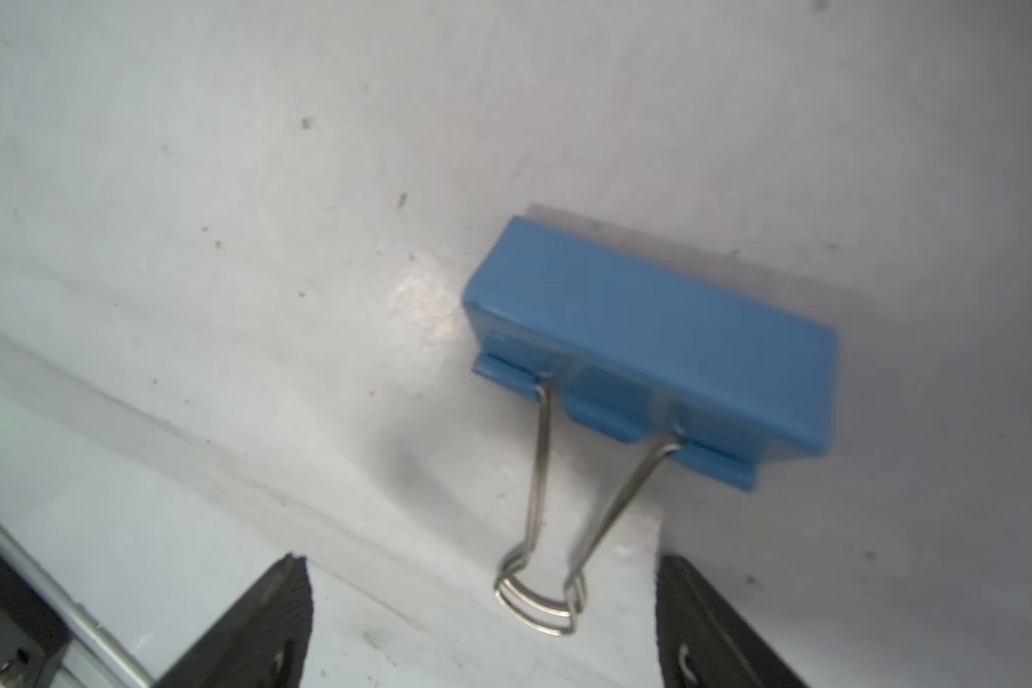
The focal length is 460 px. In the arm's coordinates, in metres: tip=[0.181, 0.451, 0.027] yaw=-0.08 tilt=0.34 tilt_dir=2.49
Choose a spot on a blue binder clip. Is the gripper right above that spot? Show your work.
Blue binder clip: pixel (635, 320)
Spot straight below the gripper: (501, 546)
Error right in the image ≈ 0.024 m
Error up in the image ≈ 0.056 m
Image right, in the arm's axes = (cos(yaw), sin(yaw)) = (cos(-0.08), sin(-0.08)) = (0.997, -0.080)
Image up, in the arm's axes = (-sin(yaw), cos(yaw)) = (0.080, 0.997)
Move = error right × image right + error up × image up = 0.024 × (0.997, -0.080) + 0.056 × (0.080, 0.997) = (0.028, 0.054) m
Target = tip + move = (0.181, 0.451) + (0.028, 0.054) = (0.209, 0.505) m
Distance to move = √(0.028² + 0.054²) = 0.061 m
Lined up (within 0.02 m)? 0.061 ≥ 0.02, so no
